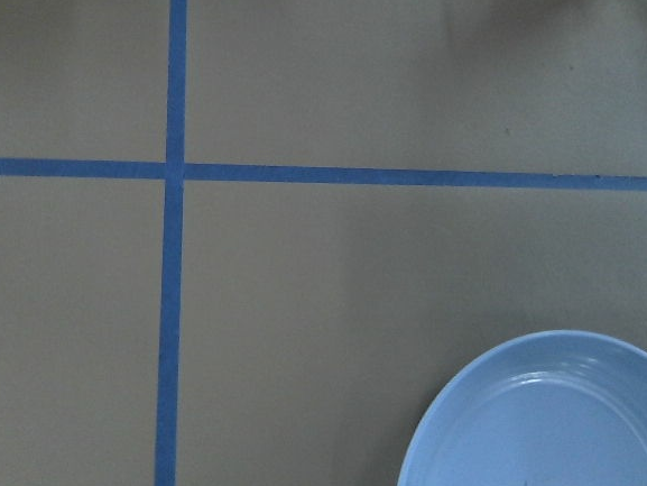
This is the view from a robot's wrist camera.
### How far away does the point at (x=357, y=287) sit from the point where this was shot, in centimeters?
Estimated at 29.5 centimeters.

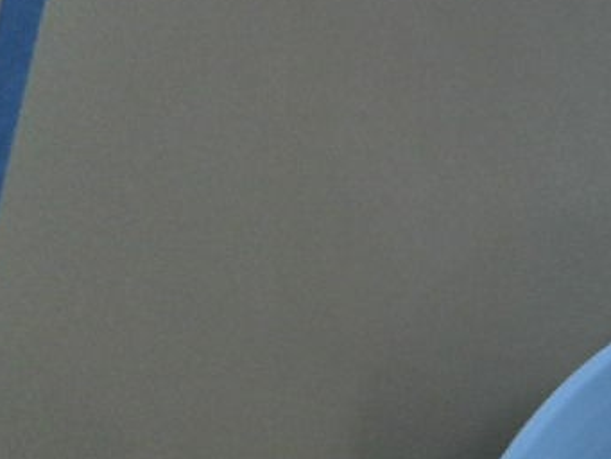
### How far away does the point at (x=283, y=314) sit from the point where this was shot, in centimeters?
Estimated at 19.9 centimeters.

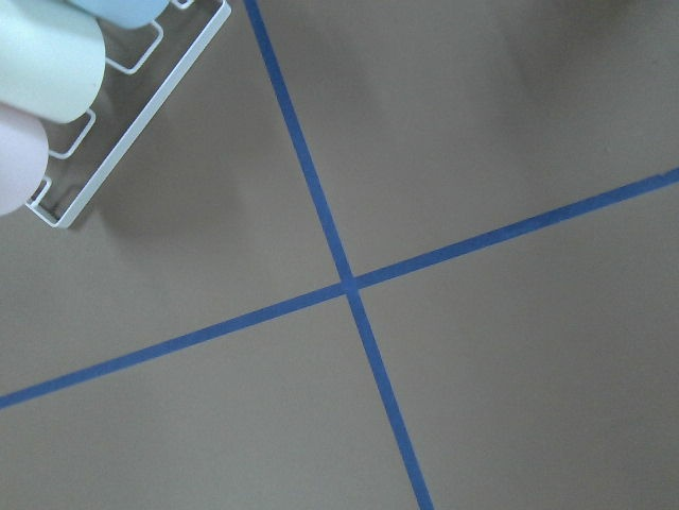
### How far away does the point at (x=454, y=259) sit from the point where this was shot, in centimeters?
Estimated at 36.1 centimeters.

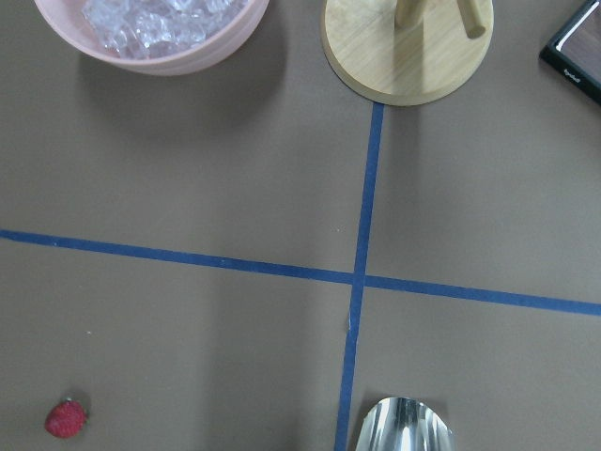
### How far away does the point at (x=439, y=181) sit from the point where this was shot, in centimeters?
Estimated at 38.0 centimeters.

